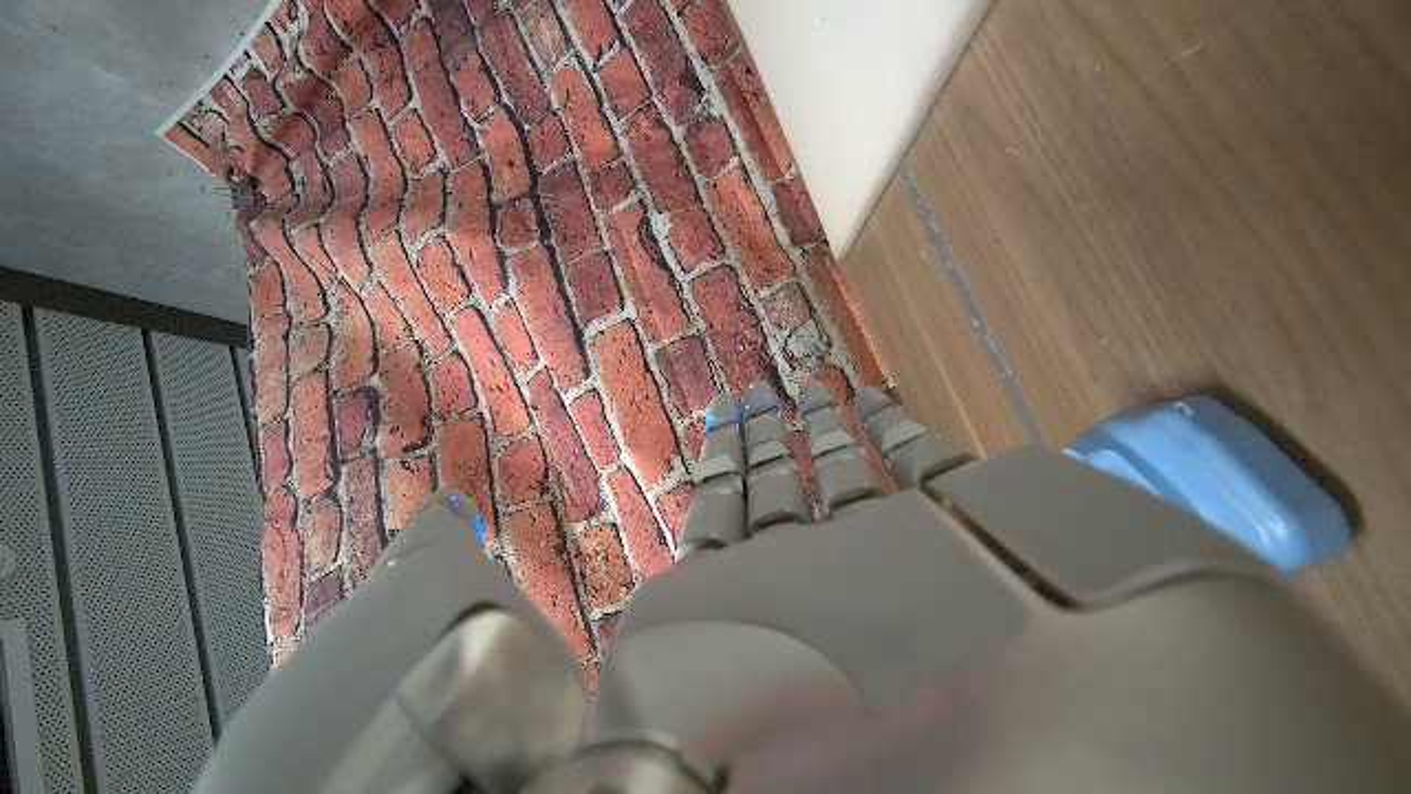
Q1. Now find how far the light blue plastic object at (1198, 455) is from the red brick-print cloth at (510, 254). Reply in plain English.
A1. The 3D distance between the red brick-print cloth at (510, 254) and the light blue plastic object at (1198, 455) comes to 681 mm.

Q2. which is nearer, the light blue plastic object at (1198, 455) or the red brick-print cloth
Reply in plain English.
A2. Comparing how far the light blue plastic object at (1198, 455) and the red brick-print cloth are from the camera, the nearer is the light blue plastic object.

